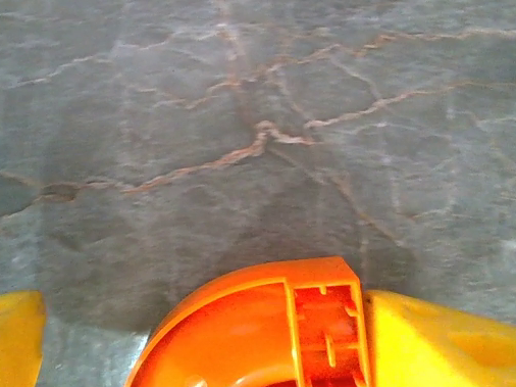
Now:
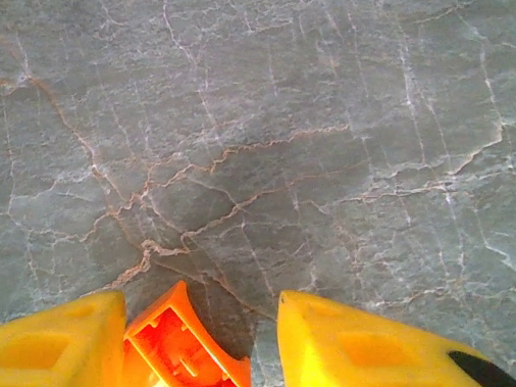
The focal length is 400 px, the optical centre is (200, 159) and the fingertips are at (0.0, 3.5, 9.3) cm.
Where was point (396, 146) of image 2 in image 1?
out of view
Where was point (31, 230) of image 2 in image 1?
[131, 85]
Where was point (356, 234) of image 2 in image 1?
[514, 161]
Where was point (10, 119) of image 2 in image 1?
out of view
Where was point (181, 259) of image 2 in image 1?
[300, 150]
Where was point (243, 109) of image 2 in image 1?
out of view
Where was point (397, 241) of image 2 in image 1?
out of view
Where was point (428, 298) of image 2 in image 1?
out of view
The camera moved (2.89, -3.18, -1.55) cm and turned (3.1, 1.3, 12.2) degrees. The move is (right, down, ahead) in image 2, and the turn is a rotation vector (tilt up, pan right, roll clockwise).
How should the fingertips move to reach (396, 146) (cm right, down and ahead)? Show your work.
Same point in image 1: out of view, so can't triangulate
Depth ≈ 11.3 cm
Right of the camera = (x - centre x) * depth / focal length = (396 - 200) * 11.3 / 400 = 5.5 cm
Down from the camera = (y - centre y) * depth / focal length = (146 - 159) * 11.3 / 400 = -0.4 cm
Offset = (right, down, depth) - fingertips = (5.5, -0.4, 11.3) - (0.0, 3.5, 9.3) = (5.5, -3.9, 2.0) cm
Between the fingers? no
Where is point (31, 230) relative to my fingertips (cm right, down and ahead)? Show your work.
Same point in image 1: (131, 85)
Lens distortion: small
With the camera's turn undone = (131, 85) rotated by (-3.1, -1.3, -12.2) degrees = (110, 124)
Shift in y = 124 - 230 = -106 px
Pixels from centre = 124 - 159 = -35 px
Depth = (focal length * move down - pixels from centre * move ahead) / shift = (400 * (-3.18) - (-35) * (-1.55)) / (-106) = (-1272 - 54.25) / (-106) = -1326.25 / (-106) = 12.5 cm
Right of the camera = (x - centre x) * depth / focal length = (31 - 200) * 12.5 / 400 = -5.3 cm
Down from the camera = (y - centre y) * depth / focal length = (230 - 159) * 12.5 / 400 = 2.2 cm
Offset = (right, down, depth) - fingertips = (-5.3, 2.2, 12.5) - (0.0, 3.5, 9.3) = (-5.3, -1.3, 3.2) cm
Between the fingers? no
